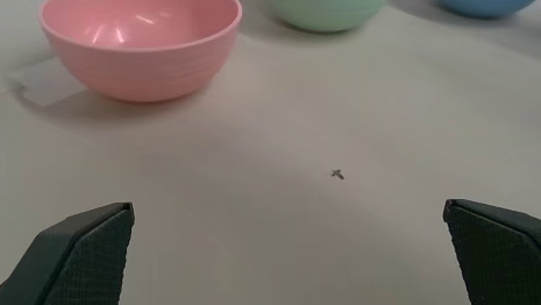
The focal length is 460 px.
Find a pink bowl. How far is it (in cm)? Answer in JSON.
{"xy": [143, 37], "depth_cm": 35.4}
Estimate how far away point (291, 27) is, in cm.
40.9
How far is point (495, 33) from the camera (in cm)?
42.9
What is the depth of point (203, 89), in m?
0.321
